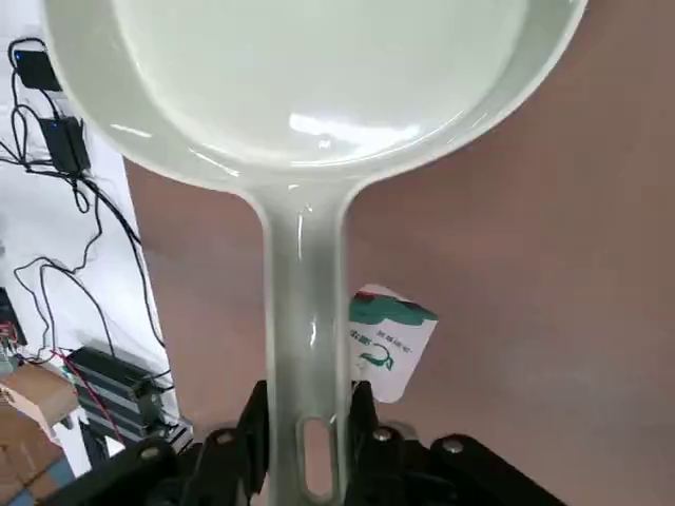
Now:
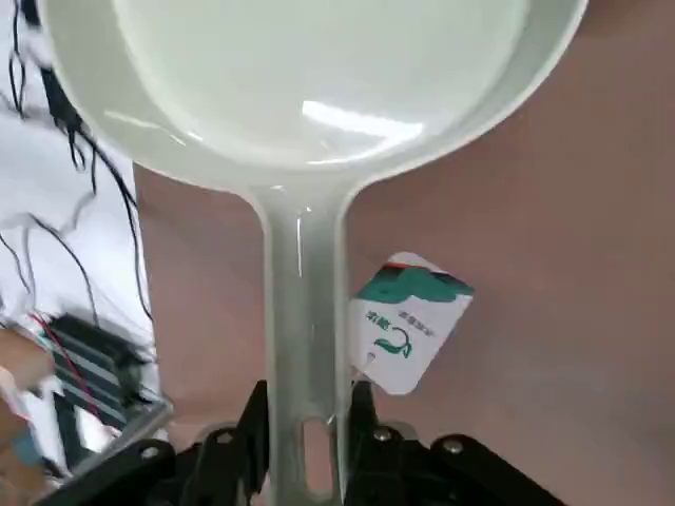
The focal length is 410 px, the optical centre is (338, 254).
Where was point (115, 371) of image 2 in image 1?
[135, 399]
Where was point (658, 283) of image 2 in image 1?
[633, 282]
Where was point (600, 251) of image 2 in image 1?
[575, 256]
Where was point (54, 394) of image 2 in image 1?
[80, 424]
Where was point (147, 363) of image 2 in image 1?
[165, 389]
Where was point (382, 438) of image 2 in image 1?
on the gripper
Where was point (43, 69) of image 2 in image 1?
[42, 120]
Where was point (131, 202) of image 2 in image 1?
[134, 238]
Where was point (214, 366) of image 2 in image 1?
[227, 387]
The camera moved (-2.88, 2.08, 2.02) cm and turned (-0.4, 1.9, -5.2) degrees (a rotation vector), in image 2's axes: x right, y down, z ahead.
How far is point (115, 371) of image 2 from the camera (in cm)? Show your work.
In image 1: (135, 399)
Lens distortion: small
With the camera's turn undone = (135, 399) rotated by (0.4, -1.9, 5.2) degrees = (106, 378)
Shift in x = 106 - 115 = -9 px, too small to triangulate
Estimated depth ≈ 81.8 cm
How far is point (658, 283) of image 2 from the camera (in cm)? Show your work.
In image 1: (633, 282)
Lens distortion: small
With the camera's turn undone = (633, 282) rotated by (0.4, -1.9, 5.2) degrees = (609, 304)
Shift in x = 609 - 658 = -49 px
Pixels from centre = 609 - 338 = 271 px
Depth = (focal length * move right - pixels from centre * move ahead) / shift = (410 * (-2.88) - 271 * 2.02) / (-49) = (-1180.8 - 547.42) / (-49) = -1728.22 / (-49) = 35.3 cm
